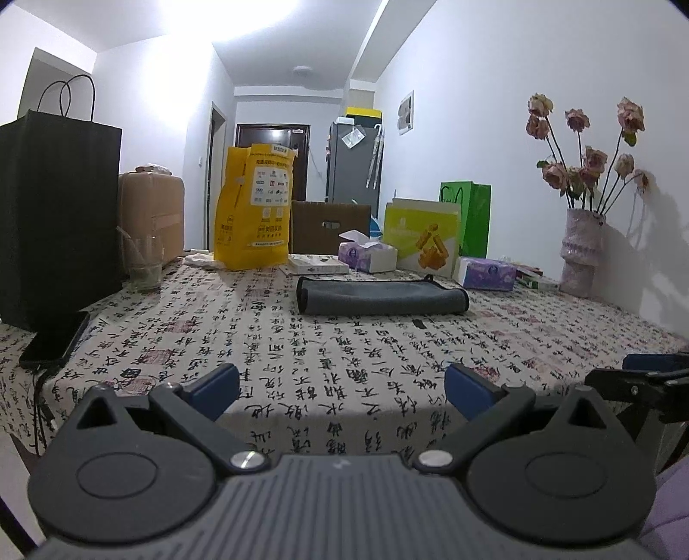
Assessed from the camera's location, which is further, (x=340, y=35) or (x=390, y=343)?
(x=340, y=35)

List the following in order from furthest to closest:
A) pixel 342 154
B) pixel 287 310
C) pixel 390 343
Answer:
pixel 342 154, pixel 287 310, pixel 390 343

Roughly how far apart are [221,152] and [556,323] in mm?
4499

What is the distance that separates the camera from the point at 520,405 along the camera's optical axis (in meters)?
0.08

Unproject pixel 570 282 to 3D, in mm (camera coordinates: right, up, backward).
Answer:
(623, 13, -721)

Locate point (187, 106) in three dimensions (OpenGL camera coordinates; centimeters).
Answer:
(-147.3, 171.1, -242.3)

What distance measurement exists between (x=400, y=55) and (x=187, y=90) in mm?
2076

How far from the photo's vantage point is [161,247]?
0.55m

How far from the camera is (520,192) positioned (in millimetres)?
1118

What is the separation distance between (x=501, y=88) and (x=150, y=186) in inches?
56.79

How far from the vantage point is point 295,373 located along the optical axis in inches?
12.60

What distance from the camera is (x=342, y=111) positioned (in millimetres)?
4086

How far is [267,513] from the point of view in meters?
0.04

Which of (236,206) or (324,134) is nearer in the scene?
(236,206)

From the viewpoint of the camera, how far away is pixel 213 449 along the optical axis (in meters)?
0.06

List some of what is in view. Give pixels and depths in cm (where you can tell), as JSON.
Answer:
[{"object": "yellow bag", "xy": [254, 207], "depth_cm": 71.3}, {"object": "calligraphy tablecloth", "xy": [302, 353], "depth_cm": 36.3}, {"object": "black paper bag", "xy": [56, 216]}, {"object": "yellow-green box", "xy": [419, 237], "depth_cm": 83.4}, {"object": "phone", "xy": [56, 340]}, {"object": "dark grey towel", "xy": [380, 296]}]

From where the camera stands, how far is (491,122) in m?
1.26

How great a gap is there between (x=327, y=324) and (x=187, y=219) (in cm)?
299.6
